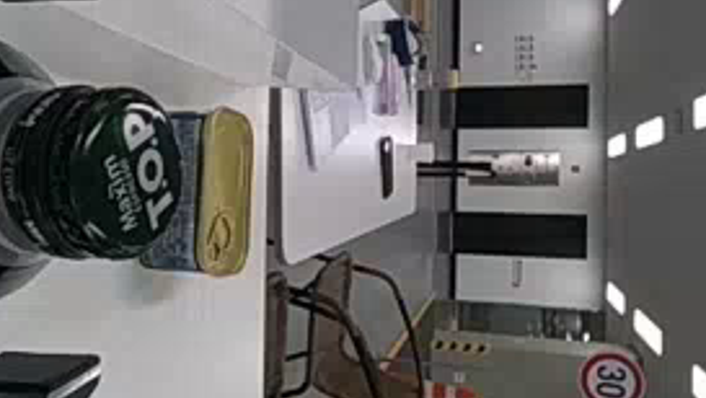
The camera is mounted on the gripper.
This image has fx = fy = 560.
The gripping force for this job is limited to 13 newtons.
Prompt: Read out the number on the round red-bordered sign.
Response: 30

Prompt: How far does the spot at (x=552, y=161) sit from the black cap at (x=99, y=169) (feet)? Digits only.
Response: 26

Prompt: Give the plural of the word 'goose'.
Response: The plural of 'goose' is 'geese'.

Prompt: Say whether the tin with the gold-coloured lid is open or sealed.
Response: Sealed shut

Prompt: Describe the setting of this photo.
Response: It is an indoor room with white tables, chairs and bright ceiling lights.

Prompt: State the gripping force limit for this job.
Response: The gripping force limit is 13 newtons.

